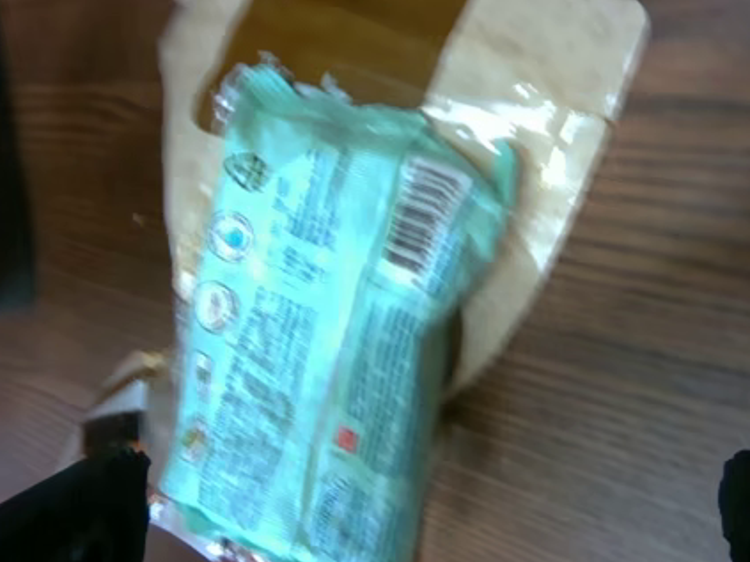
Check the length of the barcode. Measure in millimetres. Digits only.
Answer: 26
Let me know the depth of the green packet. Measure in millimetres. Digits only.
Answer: 137
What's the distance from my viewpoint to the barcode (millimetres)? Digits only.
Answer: 133
